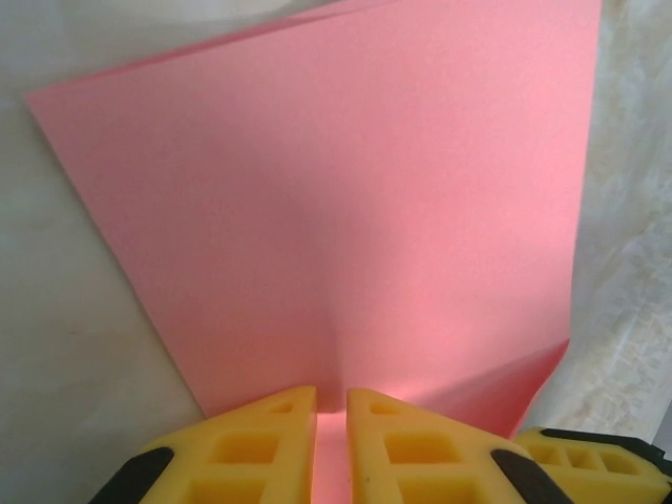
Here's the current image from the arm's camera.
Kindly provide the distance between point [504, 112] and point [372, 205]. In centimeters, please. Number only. 4.6
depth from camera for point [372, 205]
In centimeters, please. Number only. 8.8
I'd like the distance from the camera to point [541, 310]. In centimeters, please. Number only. 15.5
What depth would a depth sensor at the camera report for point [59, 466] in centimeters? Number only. 6.7
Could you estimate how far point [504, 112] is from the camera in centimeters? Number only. 10.4
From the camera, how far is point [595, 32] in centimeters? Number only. 11.6
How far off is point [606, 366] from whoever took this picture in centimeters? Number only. 24.0
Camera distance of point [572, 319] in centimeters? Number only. 18.2
